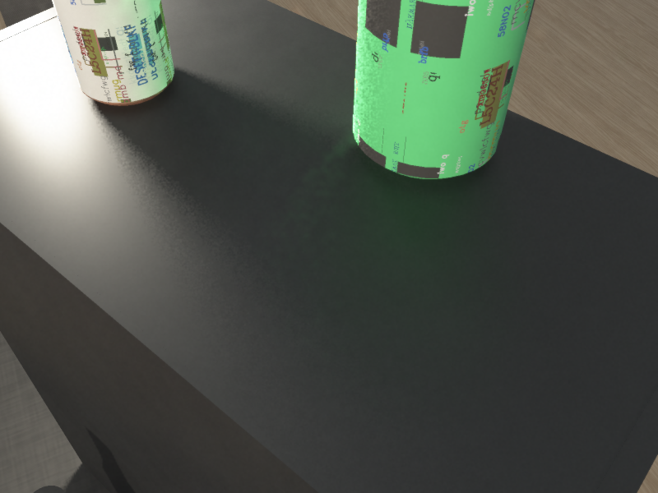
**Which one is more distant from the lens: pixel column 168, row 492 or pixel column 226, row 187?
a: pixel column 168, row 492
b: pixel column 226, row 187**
a

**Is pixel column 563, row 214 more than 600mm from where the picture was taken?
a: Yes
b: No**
b

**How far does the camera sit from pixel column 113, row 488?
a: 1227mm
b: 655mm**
b

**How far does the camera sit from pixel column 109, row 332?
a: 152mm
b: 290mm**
b

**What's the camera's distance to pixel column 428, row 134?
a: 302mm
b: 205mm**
a

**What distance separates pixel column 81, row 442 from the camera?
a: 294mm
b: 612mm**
b

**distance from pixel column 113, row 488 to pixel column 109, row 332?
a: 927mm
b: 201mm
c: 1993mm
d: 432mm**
d

